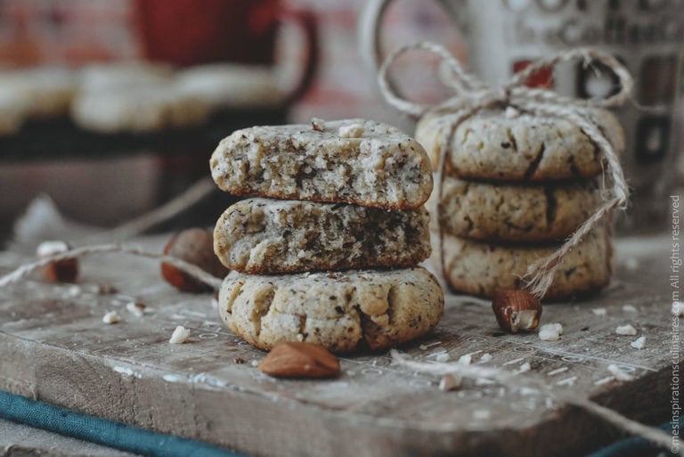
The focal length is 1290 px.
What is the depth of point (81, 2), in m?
0.94
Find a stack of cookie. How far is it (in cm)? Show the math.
Location: (325, 235)
Edge pixels: (277, 126), (375, 347)
Span in pixels = sqrt((375 - 277)**2 + (347 - 126)**2) = 242 px
Actual span ~ 6.5 cm
Distance = focal length * actual span / span in pixels = 1290 * 6.5 / 242 = 34.6 cm
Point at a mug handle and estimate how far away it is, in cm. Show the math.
Location: (311, 50)
Edge pixels: (298, 99), (305, 10)
Span in pixels = sqrt((305 - 298)**2 + (99 - 10)**2) = 89 px
Actual span ~ 4.9 cm
Distance = focal length * actual span / span in pixels = 1290 * 4.9 / 89 = 71.0 cm
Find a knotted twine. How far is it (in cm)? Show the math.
Location: (522, 103)
Edge pixels: (403, 46), (625, 203)
Span in pixels = sqrt((625 - 403)**2 + (203 - 46)**2) = 272 px
Actual span ~ 8.5 cm
Distance = focal length * actual span / span in pixels = 1290 * 8.5 / 272 = 40.3 cm
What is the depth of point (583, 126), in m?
0.38
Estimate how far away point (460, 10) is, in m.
0.49
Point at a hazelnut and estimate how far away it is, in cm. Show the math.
Location: (193, 255)
Edge pixels: (186, 291), (198, 228)
Span in pixels = sqrt((198 - 186)**2 + (291 - 228)**2) = 64 px
Actual span ~ 2.1 cm
Distance = focal length * actual span / span in pixels = 1290 * 2.1 / 64 = 42.3 cm
